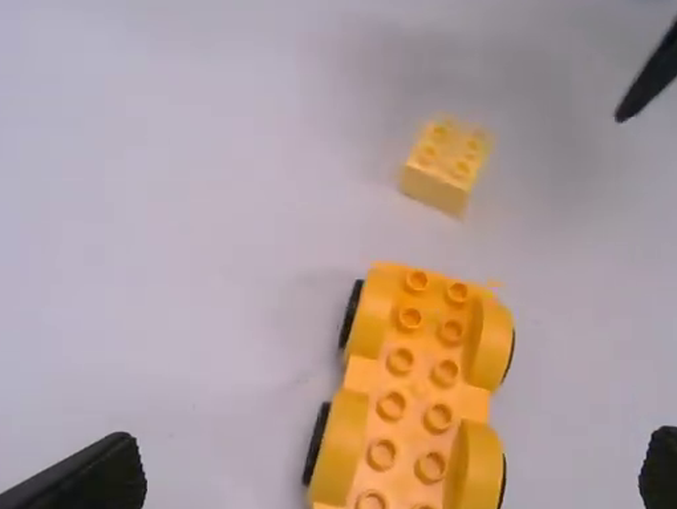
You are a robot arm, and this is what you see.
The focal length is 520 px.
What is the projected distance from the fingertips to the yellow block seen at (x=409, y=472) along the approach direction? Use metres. 0.049
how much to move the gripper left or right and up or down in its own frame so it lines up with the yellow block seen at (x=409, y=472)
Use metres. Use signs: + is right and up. (0.005, -0.057)
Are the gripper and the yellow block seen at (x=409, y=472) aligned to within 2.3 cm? No
